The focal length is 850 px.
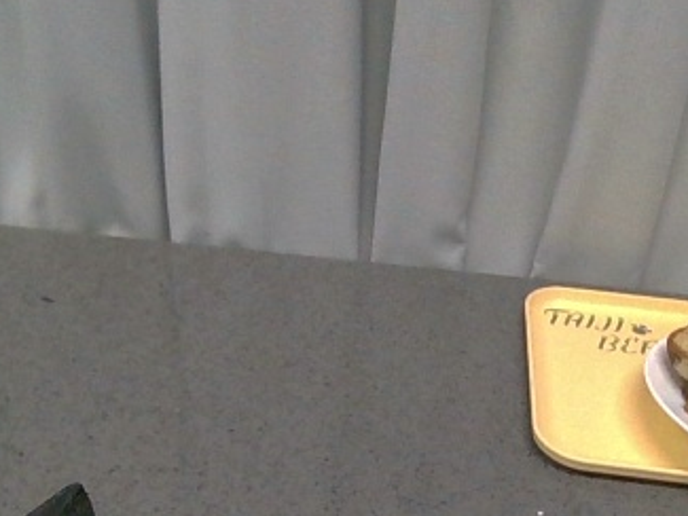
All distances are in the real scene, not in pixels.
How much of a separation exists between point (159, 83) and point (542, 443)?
44.0 cm

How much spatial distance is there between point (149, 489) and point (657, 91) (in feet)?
1.557

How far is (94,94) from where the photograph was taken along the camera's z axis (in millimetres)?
736

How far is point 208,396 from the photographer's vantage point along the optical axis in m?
0.575

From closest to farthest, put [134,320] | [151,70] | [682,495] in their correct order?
[682,495], [134,320], [151,70]

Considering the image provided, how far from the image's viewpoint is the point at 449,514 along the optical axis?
477mm

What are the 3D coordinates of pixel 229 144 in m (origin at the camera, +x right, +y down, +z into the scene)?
(-0.096, -0.094, 0.735)

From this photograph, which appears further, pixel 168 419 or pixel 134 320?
pixel 134 320

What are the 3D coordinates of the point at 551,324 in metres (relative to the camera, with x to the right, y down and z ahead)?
(0.168, 0.054, 0.678)

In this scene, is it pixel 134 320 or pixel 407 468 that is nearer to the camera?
pixel 407 468

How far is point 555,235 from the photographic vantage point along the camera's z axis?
72.6 centimetres

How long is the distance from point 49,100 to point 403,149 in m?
0.299

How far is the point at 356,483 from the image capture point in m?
0.501

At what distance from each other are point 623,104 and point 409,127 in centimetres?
16.8

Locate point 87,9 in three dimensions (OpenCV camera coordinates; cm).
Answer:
(-20.3, -19.6, 70.2)

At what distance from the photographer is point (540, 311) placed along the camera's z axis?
2.286ft

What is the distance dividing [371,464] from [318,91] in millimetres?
323

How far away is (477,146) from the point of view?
0.716m

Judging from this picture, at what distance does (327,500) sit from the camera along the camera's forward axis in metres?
0.486

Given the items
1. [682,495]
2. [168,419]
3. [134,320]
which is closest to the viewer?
[682,495]

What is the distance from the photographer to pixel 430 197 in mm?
732

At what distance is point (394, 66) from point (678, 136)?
233 millimetres

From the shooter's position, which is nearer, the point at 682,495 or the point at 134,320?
the point at 682,495
